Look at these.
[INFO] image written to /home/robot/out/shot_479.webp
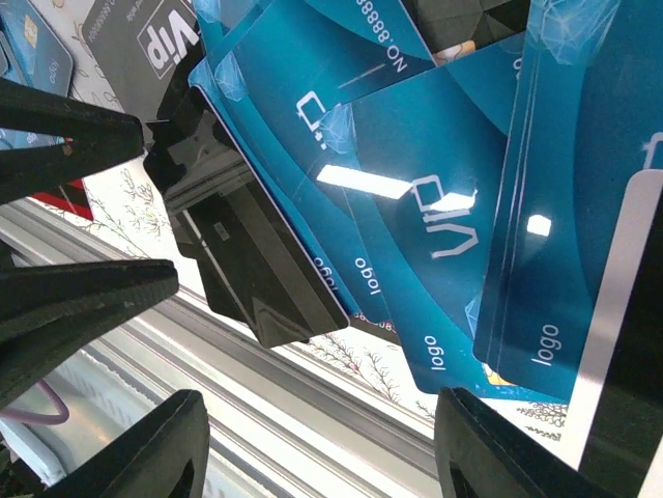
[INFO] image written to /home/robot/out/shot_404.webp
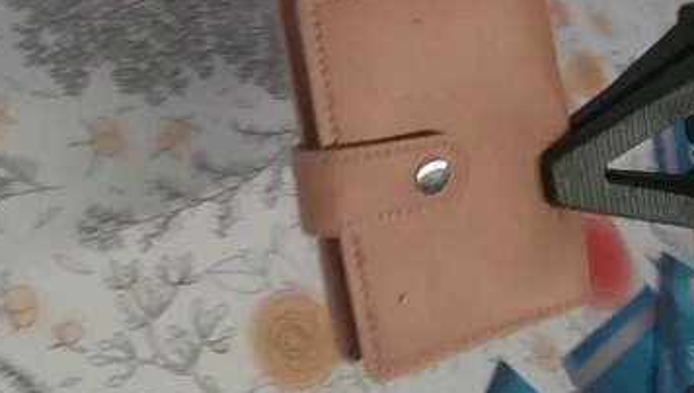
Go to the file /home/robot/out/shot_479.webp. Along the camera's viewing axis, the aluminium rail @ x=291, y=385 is 7.0 inches out.
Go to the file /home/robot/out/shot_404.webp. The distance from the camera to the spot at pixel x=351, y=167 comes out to 8.4 inches.
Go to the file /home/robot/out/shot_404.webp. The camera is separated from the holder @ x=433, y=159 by 8.8 inches.
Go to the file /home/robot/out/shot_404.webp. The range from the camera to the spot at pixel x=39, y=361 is 10.9 inches.
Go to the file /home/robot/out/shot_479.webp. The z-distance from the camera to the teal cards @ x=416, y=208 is 4.2 inches.
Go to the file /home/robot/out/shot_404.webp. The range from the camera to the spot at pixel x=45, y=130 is 11.7 inches.
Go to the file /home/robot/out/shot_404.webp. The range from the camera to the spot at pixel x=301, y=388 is 13.0 inches.
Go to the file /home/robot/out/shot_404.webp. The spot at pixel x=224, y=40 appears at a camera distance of 13.9 inches.
